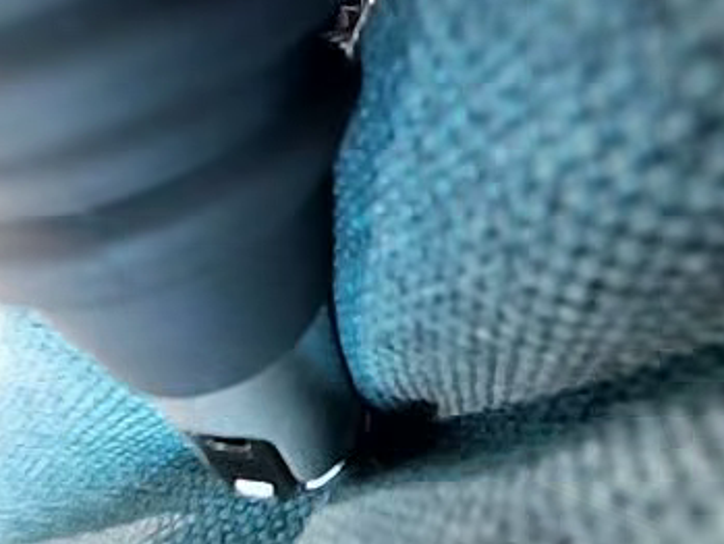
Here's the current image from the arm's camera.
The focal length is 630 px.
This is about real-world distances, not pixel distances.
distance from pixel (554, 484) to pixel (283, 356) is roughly 3.5 cm
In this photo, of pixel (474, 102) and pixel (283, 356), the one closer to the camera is pixel (474, 102).
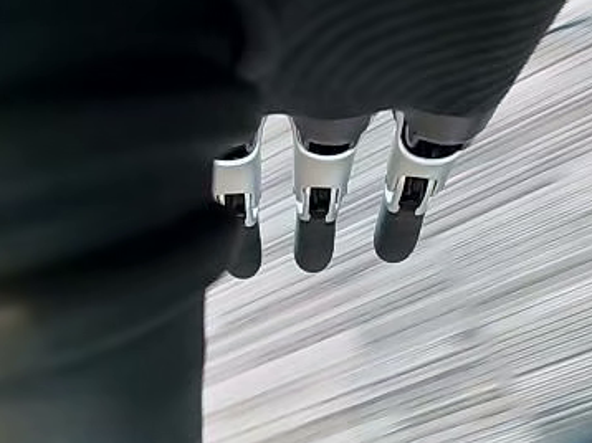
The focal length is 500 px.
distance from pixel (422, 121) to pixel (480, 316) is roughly 49.9 cm
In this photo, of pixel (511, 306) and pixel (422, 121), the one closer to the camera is pixel (422, 121).
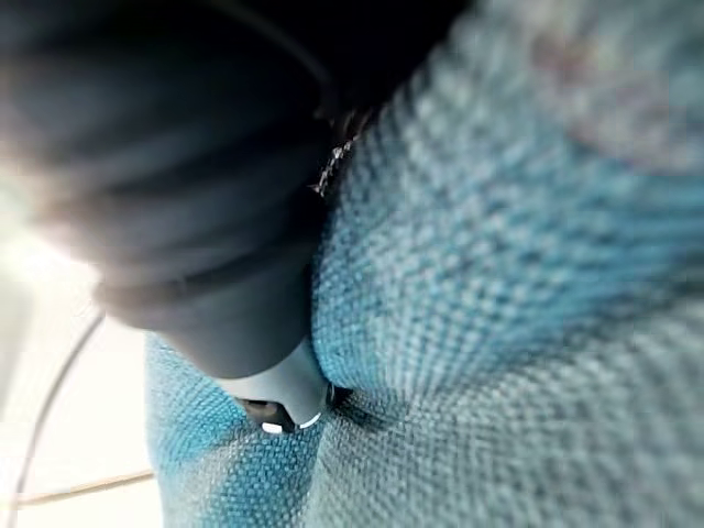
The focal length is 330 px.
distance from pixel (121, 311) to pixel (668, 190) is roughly 8.5 cm
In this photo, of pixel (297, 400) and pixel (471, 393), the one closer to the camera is pixel (471, 393).
